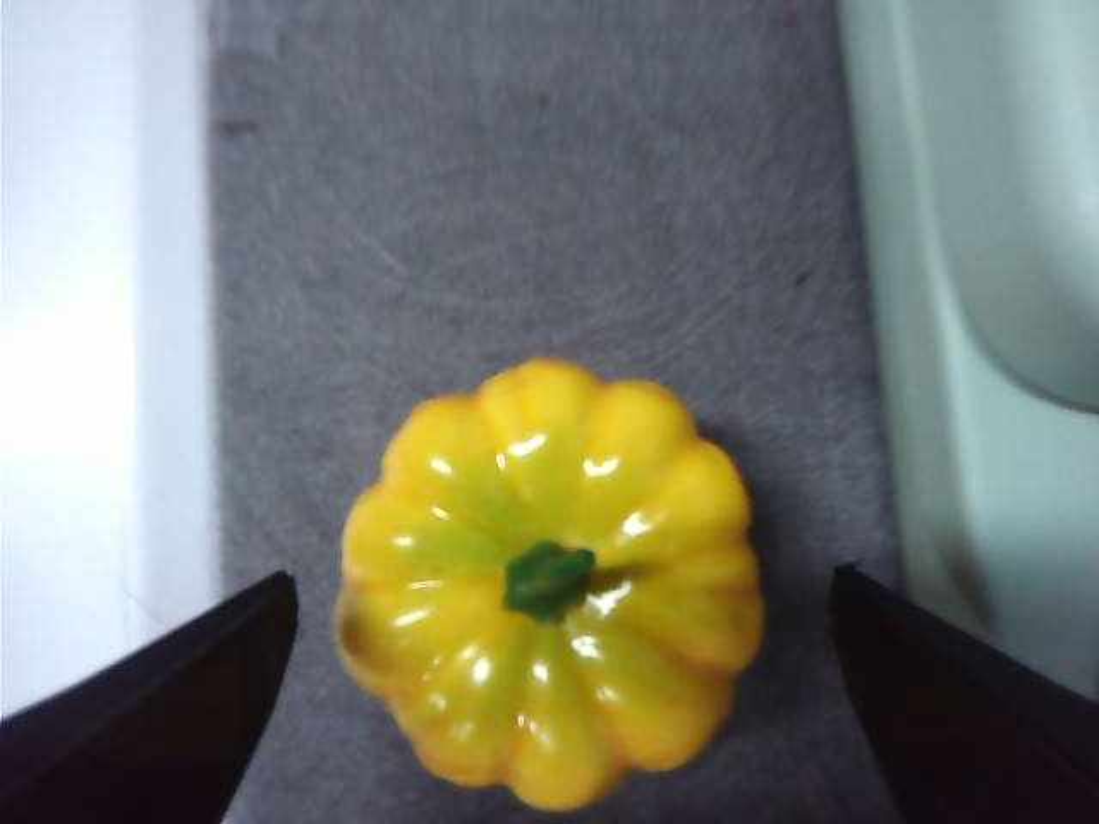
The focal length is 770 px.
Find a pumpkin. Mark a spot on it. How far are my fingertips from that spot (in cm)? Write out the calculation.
Where the fingertips would meet: pixel (569, 595), depth: about 12.3 cm
Pumpkin: pixel (473, 685), depth: about 11.8 cm
Ahead = object depth - fingertip depth = 11.8 - 12.3 = -0.5 cm
Right of the fingertips: about -1.5 cm
Down from the fingertips: about 1.2 cm
Total distance = sqrt(ahead^2 + right^2 + down^2) = sqrt((-0.5)^2 + (-1.5)^2 + 1.2^2) = 2.0 cm
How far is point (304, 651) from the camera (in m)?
0.17
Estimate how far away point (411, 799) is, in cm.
17.2
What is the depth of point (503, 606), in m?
0.12
